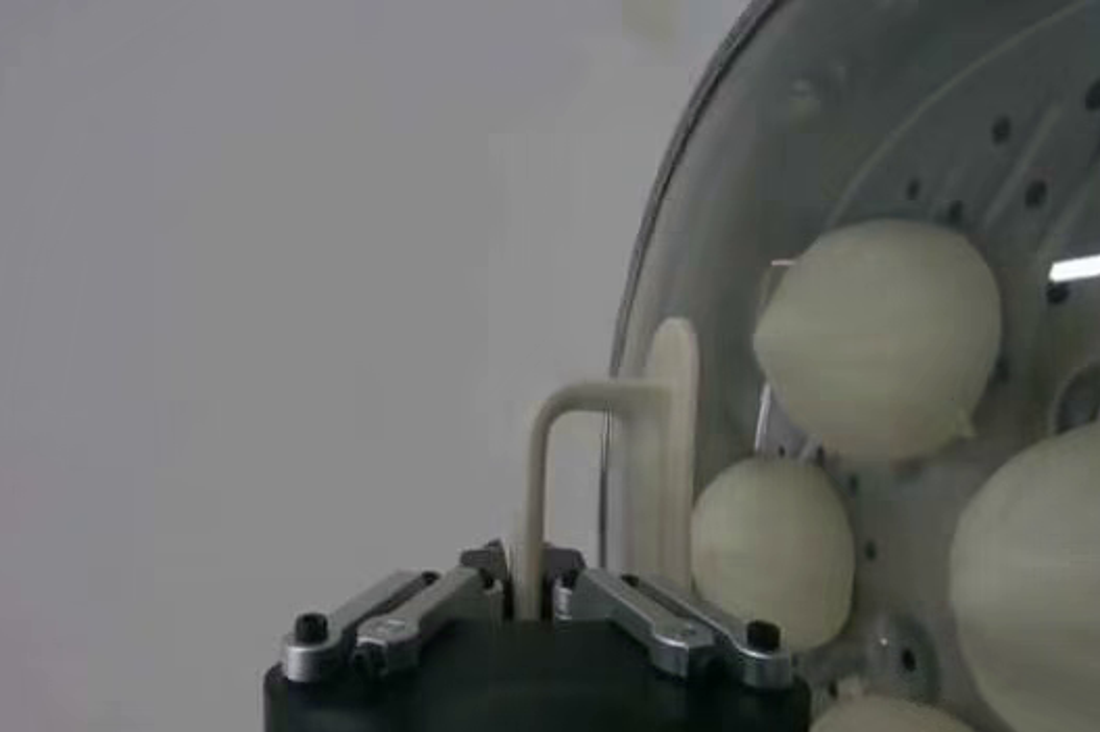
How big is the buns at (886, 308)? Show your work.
True size ≈ 7.6 cm
Opposite edges: (842, 455), (913, 222)
Size in the image = sqrt((913 - 842)^2 + (455 - 222)^2) = 244 px
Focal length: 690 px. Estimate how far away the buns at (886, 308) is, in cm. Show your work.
Depth = focal length * true size / size in the image = 690 * 7.6 / 244 = 21.5 cm
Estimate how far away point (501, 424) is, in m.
0.531
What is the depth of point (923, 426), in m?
0.201
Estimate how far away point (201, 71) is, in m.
0.518
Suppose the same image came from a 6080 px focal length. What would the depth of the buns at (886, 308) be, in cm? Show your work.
Depth = focal length * true size / size in the image = 6080 * 7.6 / 244 = 189.4 cm
